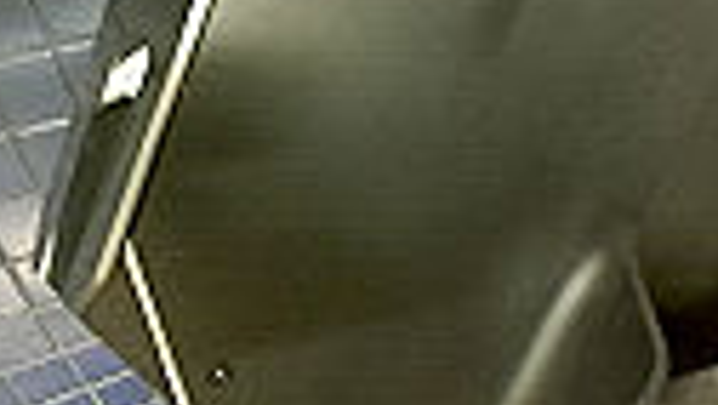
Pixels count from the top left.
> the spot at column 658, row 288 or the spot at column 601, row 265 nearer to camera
spot at column 601, row 265
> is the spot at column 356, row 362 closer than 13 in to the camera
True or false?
true
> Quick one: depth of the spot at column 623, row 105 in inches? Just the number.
8.8
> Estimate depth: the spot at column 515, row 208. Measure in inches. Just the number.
8.6
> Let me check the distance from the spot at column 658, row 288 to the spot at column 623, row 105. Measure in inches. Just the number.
6.0
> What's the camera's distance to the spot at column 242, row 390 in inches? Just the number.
7.5
